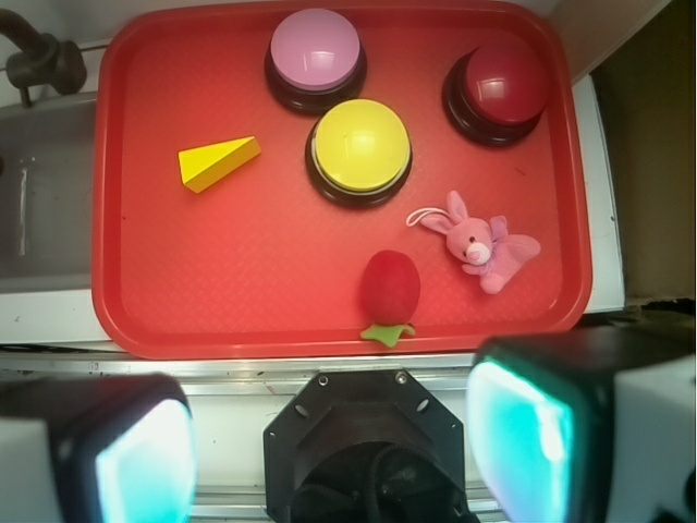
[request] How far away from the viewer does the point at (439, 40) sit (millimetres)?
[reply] 312
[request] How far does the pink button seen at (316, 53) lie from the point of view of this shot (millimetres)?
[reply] 270
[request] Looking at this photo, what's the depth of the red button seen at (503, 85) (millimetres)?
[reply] 275
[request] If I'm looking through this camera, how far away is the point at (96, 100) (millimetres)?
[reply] 308
